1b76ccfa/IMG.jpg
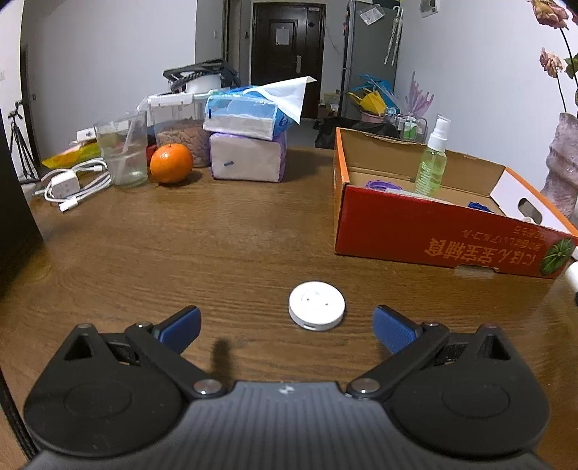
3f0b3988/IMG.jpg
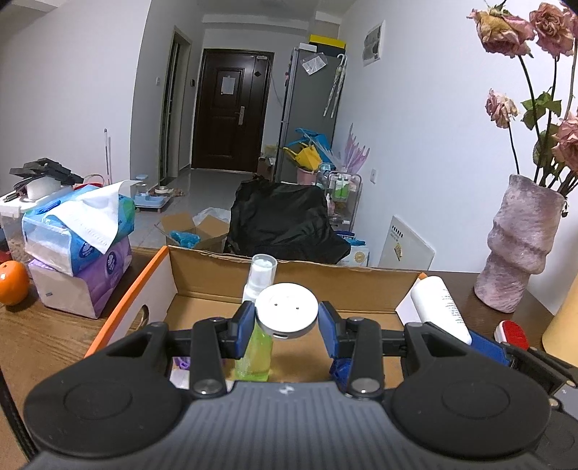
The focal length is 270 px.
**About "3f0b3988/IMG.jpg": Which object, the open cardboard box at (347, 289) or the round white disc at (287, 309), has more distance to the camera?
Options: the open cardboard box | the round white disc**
the open cardboard box

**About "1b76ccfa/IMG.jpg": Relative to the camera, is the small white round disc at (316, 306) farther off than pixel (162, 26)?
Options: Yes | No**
No

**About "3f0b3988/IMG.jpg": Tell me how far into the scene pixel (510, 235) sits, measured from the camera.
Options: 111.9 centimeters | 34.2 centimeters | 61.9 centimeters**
34.2 centimeters

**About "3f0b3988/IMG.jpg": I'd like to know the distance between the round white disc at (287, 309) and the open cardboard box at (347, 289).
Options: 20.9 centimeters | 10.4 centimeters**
20.9 centimeters

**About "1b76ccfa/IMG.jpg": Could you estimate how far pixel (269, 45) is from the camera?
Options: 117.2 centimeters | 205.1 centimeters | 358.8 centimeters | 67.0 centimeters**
358.8 centimeters

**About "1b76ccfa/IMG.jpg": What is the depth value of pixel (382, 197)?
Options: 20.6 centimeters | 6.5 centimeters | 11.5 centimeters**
20.6 centimeters

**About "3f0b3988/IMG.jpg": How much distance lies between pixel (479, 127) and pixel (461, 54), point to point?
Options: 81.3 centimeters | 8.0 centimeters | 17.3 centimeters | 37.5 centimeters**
37.5 centimeters

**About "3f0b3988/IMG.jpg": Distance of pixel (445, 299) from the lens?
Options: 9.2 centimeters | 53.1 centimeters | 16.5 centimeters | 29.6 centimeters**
16.5 centimeters

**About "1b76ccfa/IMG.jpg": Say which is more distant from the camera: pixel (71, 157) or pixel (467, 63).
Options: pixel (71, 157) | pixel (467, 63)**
pixel (467, 63)

